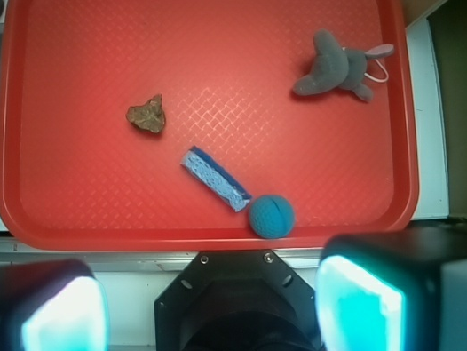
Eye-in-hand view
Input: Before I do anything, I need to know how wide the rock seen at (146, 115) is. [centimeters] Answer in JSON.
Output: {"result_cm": 2.9}
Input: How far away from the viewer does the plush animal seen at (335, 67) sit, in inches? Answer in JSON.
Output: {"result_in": 9.6}
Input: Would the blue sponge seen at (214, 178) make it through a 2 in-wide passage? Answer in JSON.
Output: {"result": true}
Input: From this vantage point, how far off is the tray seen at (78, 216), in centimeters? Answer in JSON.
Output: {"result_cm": 27.6}
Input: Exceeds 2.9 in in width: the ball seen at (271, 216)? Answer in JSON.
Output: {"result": false}
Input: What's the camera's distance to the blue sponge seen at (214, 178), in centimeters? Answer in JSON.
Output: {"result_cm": 25.5}
